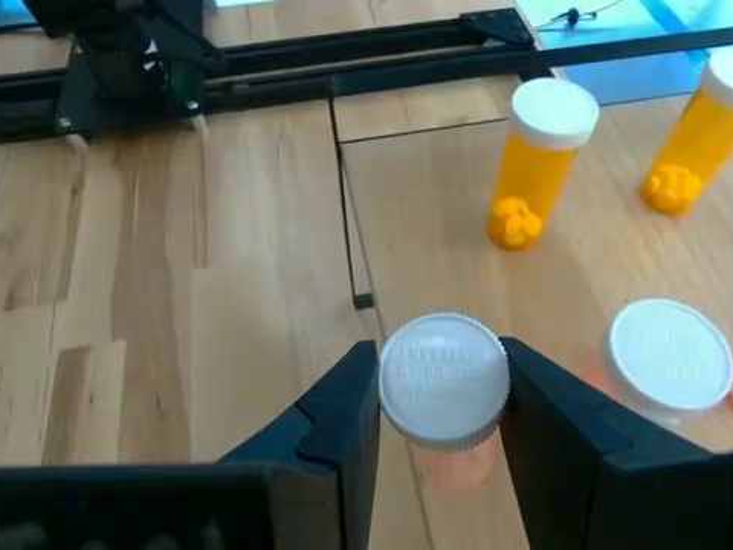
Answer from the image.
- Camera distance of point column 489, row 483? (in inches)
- Around 5.8 in.
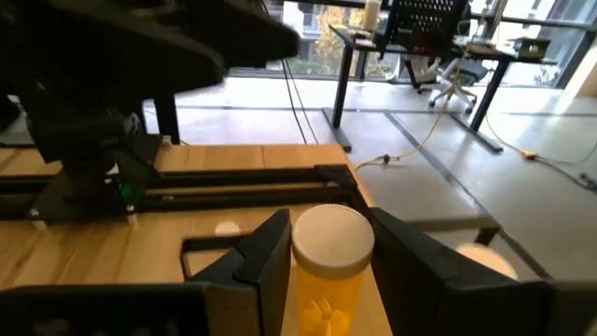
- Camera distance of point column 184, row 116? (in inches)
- Around 98.4 in.
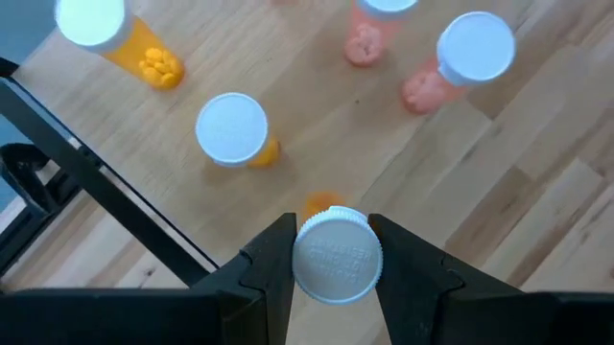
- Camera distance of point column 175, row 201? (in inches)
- Around 6.9 in.
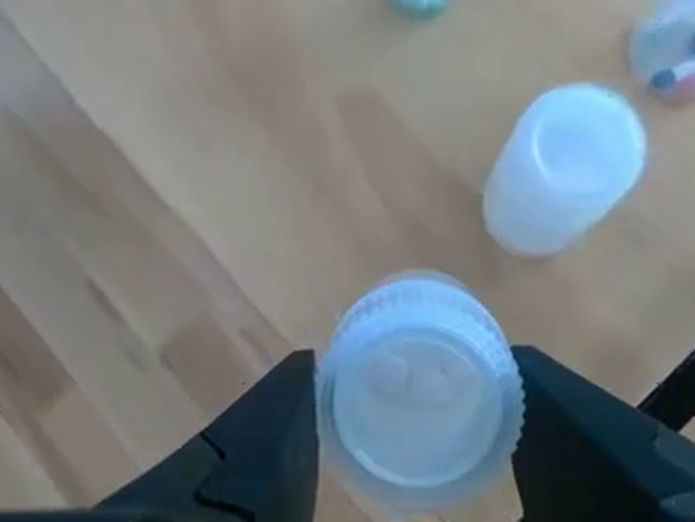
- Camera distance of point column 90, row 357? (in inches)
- Around 14.3 in.
